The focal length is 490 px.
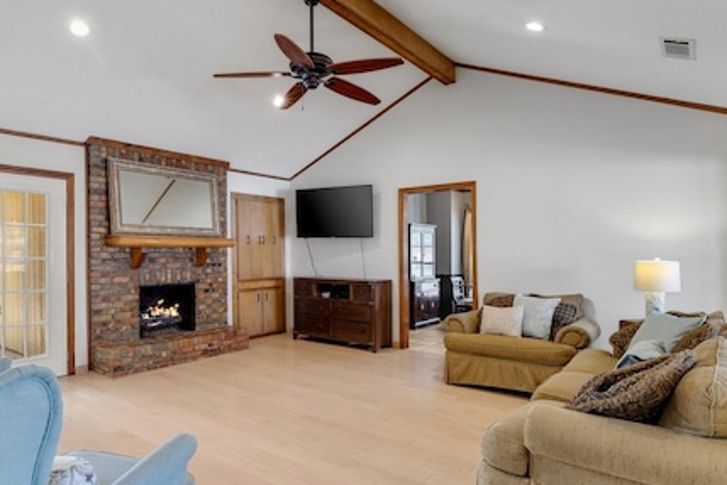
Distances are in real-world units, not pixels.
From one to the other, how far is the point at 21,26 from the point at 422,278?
6.31m

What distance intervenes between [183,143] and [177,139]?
127 millimetres

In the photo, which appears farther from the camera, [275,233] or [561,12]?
[275,233]

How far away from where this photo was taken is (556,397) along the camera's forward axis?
2.82 metres

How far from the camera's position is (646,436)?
1866 millimetres

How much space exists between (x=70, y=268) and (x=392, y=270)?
3880 millimetres

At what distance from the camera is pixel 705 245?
4.73 meters

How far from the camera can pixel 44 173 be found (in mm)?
4809

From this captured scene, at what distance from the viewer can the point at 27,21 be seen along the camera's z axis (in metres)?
3.49

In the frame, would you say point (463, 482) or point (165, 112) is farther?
point (165, 112)

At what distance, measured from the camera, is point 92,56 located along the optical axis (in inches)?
160

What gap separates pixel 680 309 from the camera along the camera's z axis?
482cm

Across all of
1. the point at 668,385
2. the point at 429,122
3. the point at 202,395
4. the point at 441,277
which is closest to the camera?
the point at 668,385

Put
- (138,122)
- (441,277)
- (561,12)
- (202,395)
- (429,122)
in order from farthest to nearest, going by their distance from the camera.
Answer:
(441,277) > (429,122) > (138,122) > (202,395) > (561,12)

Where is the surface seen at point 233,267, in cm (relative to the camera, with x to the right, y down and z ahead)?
(-188, 36, 683)

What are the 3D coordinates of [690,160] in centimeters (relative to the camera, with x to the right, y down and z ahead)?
(302, -75, 477)

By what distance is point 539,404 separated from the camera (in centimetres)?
217

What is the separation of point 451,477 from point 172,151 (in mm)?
4897

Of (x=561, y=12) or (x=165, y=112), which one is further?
(x=165, y=112)

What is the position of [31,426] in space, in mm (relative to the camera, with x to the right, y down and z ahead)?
(-754, 418, 1042)

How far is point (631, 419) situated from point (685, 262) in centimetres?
349

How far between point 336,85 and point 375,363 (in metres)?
3.15

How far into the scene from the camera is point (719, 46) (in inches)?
131
